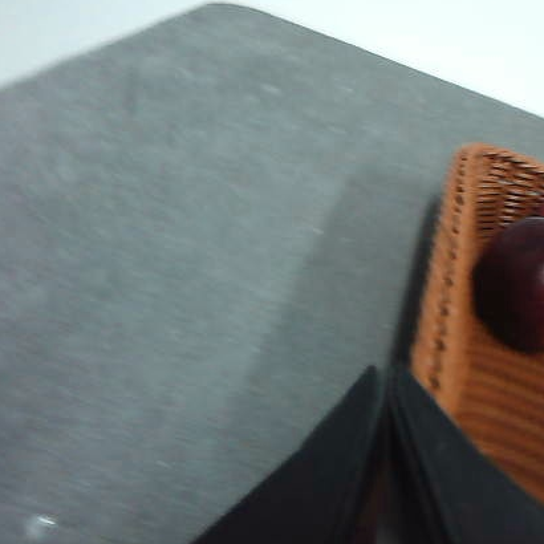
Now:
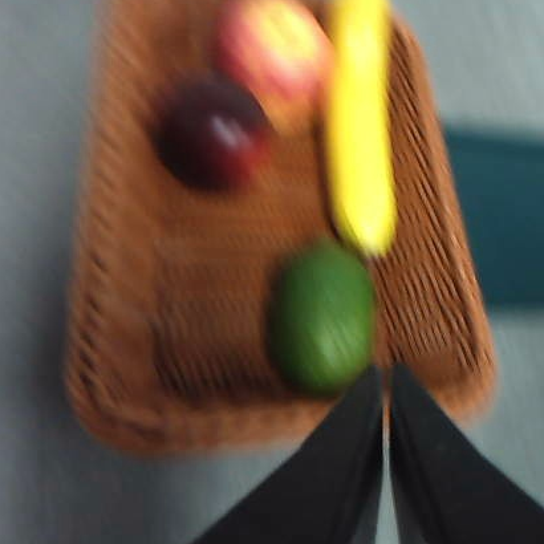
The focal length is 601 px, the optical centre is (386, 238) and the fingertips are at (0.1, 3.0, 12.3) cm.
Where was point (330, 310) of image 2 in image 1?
out of view
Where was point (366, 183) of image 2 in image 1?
out of view
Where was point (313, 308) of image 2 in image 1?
out of view
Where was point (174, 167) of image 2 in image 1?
[487, 317]
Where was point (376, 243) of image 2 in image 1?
out of view
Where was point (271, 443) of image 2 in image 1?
out of view
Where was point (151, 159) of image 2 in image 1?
[469, 305]
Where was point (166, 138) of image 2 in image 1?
[483, 287]
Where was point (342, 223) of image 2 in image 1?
out of view
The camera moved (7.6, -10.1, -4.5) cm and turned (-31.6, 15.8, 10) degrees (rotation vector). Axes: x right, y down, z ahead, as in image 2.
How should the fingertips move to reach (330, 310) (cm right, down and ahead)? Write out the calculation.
Match in image 1: out of view, so can't triangulate
Depth by eye ≈ 29.8 cm
Right of the camera = (x - centre x) · depth / focal length = (330 - 386) · 29.8 / 601 = -2.8 cm
Down from the camera = (y - centre y) · depth / focal length = (310 - 238) · 29.8 / 601 = 3.6 cm
From the fingertips = (right, down, depth) - fingertips = (-2.8, 3.6, 29.8) - (0.1, 3.0, 12.3) = (-2.9, 0.6, 17.5) cm
Would closing now pinch that exact spot? no
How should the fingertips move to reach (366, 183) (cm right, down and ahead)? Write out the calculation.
Match in image 1: out of view, so can't triangulate
Depth by eye ≈ 36.2 cm
Right of the camera = (x - centre x) · depth / focal length = (366 - 386) · 36.2 / 601 = -1.2 cm
Down from the camera = (y - centre y) · depth / focal length = (183 - 238) · 36.2 / 601 = -3.3 cm
From the fingertips = (right, down, depth) - fingertips = (-1.2, -3.3, 36.2) - (0.1, 3.0, 12.3) = (-1.3, -6.3, 23.9) cm
Would closing now pinch that exact spot? no
